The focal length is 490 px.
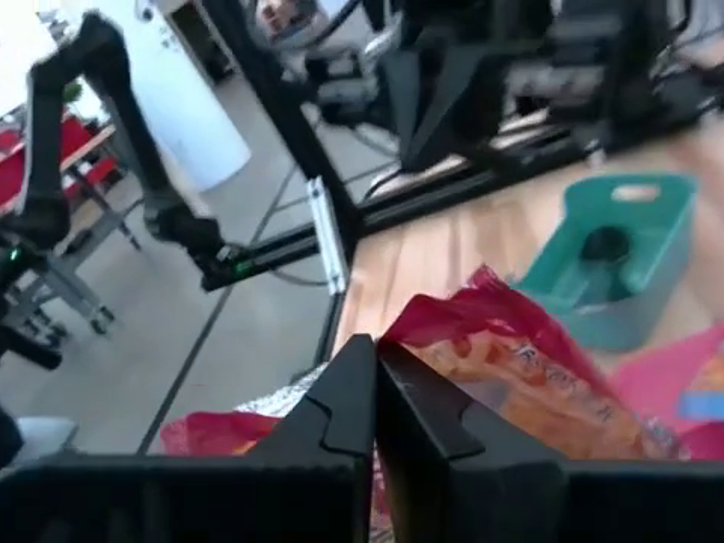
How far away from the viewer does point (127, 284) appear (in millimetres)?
3820

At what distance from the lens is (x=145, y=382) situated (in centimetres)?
249.0

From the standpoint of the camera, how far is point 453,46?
0.280 m

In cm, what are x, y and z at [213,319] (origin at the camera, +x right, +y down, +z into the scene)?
(-82.8, 26.5, 268.4)

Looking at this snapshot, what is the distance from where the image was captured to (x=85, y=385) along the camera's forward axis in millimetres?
2787

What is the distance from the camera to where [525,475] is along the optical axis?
4.2 cm

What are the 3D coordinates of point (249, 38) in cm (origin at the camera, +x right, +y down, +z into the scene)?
(-12.7, -26.3, 54.7)

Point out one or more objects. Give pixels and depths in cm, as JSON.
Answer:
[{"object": "light teal basket", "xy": [608, 248], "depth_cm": 44.3}]

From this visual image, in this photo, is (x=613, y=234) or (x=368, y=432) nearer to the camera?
(x=368, y=432)

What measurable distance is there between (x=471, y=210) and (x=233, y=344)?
6.502 ft

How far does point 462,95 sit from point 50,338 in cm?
387.6

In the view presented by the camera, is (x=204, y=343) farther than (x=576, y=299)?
Yes

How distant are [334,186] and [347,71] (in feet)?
1.060

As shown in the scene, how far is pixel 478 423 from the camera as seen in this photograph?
0.222 ft

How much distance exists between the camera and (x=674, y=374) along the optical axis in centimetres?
28.5

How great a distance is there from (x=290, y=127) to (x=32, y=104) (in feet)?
1.083

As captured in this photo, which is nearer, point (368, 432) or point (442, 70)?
point (368, 432)

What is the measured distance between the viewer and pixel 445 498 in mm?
60
